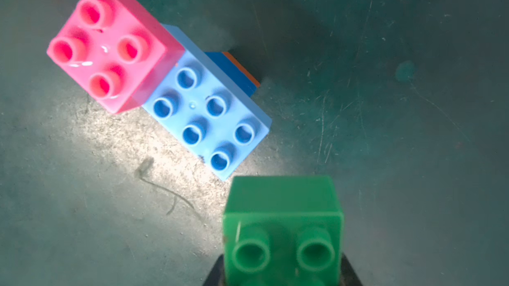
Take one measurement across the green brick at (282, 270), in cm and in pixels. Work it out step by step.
Physical size: about 2.9 cm
Edge pixels: (225, 270), (339, 270)
Size in the image = 339 - 225 = 114 px
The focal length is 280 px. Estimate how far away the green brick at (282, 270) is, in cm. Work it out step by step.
Distance from the camera = focal length * physical size / size in the image = 280 * 2.9 / 114 = 7.1 cm
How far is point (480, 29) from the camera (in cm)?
19.0
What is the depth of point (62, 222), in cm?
22.3
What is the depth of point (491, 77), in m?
0.195
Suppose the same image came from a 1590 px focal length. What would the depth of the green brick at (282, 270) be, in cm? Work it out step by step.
Distance from the camera = focal length * physical size / size in the image = 1590 * 2.9 / 114 = 40.4 cm
